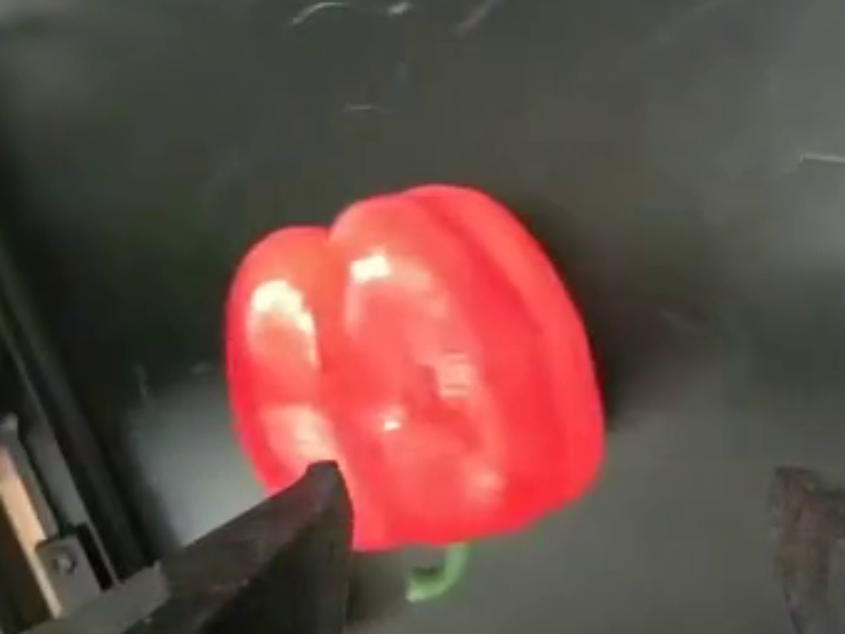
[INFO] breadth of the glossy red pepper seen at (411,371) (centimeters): 8.0
